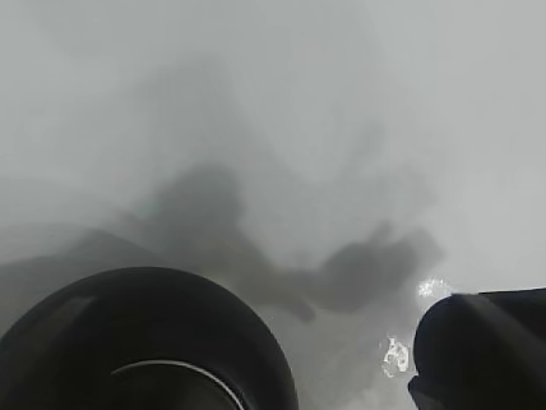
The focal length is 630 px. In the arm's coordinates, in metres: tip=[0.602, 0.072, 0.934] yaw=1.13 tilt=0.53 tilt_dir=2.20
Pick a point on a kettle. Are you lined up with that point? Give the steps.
Kettle: at (153, 402)
Where the gripper would land: (163, 282)
Gap right in the image: about -0.006 m
Gap up in the image: about -0.043 m
Image right, in the arm's axes = (cos(yaw), sin(yaw)) = (cos(1.13), sin(1.13)) = (0.427, 0.904)
Image up, in the arm's axes = (-sin(yaw), cos(yaw)) = (-0.904, 0.427)
Move = gap right * image right + gap up * image up = -0.006 * (0.427, 0.904) + (-0.043) * (-0.904, 0.427) = (0.036, -0.024) m
New position = tip + move = (0.602, 0.072) + (0.036, -0.024) = (0.638, 0.048) m
Distance to move = sqrt(0.036^2 + (-0.024)^2) = 0.043 m
Lined up (within 0.02 m)? 0.043 >= 0.02, so no
